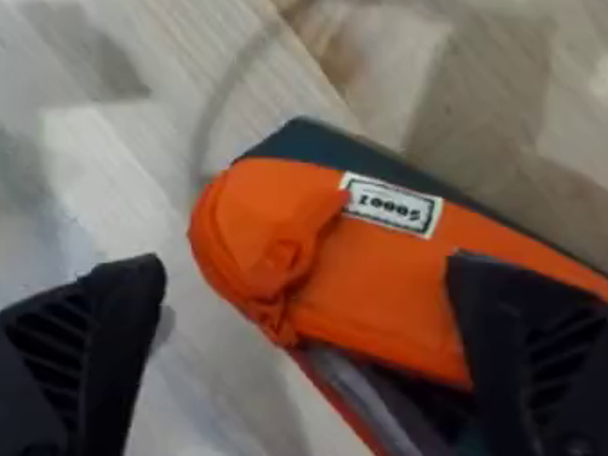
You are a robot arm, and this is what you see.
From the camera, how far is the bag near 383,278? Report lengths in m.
~0.217 m
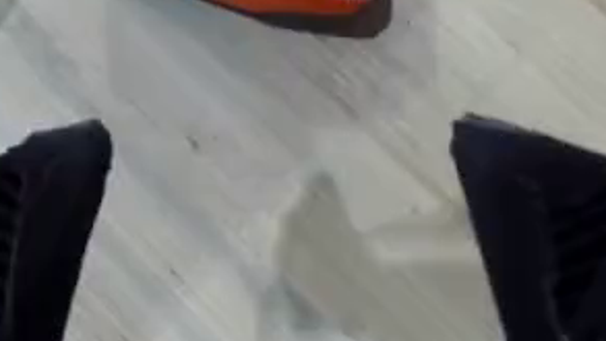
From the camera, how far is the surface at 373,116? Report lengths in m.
~0.433 m
